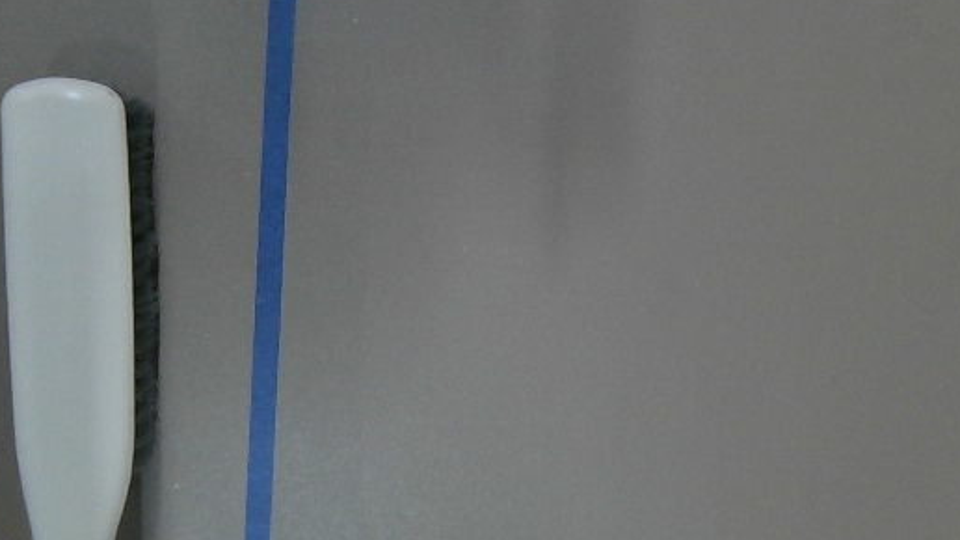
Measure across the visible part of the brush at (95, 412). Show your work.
Actual size: about 5.4 cm
Edges: (13, 415), (155, 410)
Size in pixels = sqrt((155 - 13)^2 + (415 - 410)^2) = 142 px
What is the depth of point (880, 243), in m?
0.351
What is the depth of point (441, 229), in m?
0.334
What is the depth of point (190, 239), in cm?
32.6
